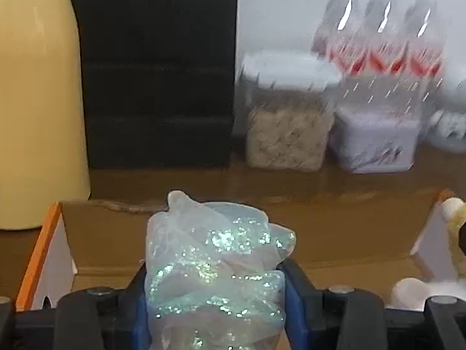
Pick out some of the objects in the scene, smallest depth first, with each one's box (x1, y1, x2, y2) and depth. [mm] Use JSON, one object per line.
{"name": "white plastic container", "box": [242, 51, 342, 171], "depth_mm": 539}
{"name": "white plastic container", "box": [331, 107, 421, 174], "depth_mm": 571}

